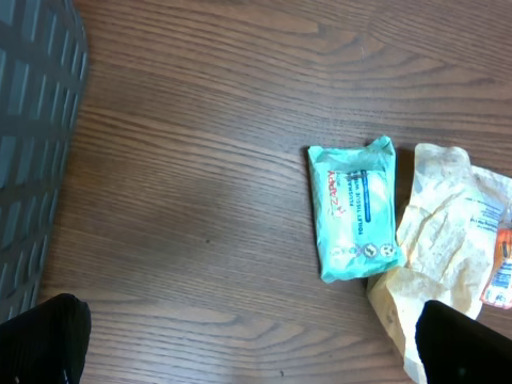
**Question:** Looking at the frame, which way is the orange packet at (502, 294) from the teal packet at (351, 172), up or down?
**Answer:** down

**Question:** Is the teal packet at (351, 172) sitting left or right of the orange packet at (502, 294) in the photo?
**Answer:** left

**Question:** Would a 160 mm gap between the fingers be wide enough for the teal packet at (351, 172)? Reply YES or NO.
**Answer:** YES

